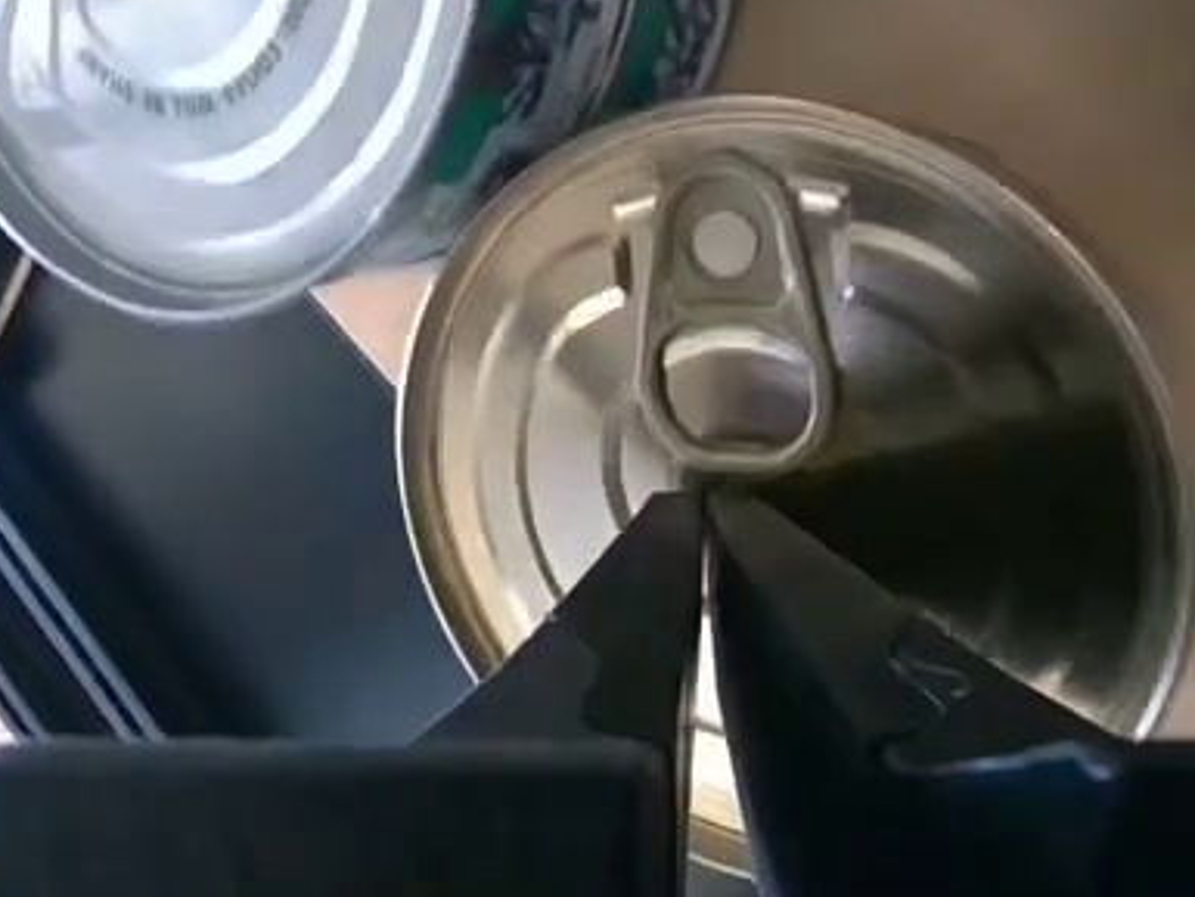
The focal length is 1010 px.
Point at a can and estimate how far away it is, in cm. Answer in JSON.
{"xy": [765, 299], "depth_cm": 9.9}
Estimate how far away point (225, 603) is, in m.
0.297
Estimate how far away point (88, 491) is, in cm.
31.6
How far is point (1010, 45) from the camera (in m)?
0.120
